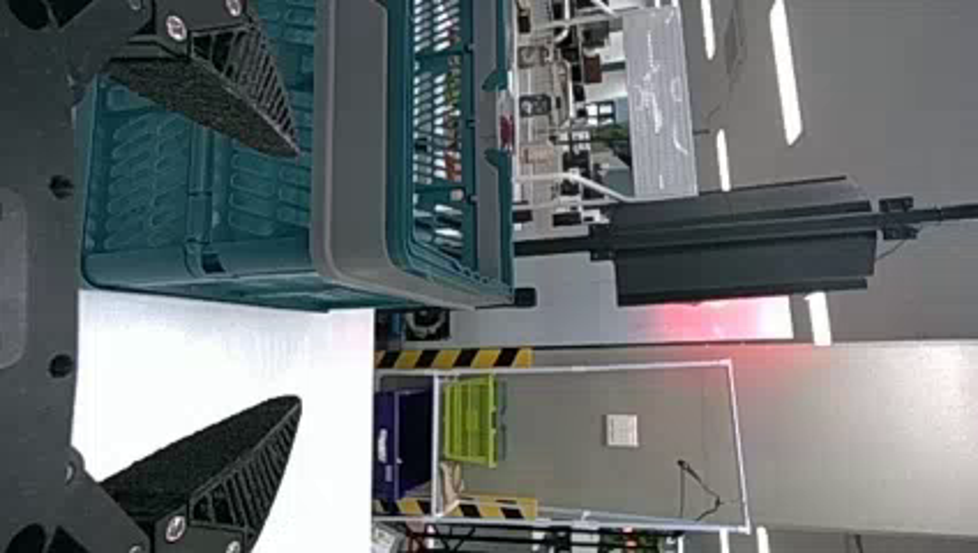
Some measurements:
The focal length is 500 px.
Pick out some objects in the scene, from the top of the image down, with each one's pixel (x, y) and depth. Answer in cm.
1. teal plastic crate: [397, 194]; 28.2 cm
2. black metal panel: [829, 194]; 143.6 cm
3. black metal panel: [833, 263]; 141.0 cm
4. lime green crate: [471, 406]; 191.7 cm

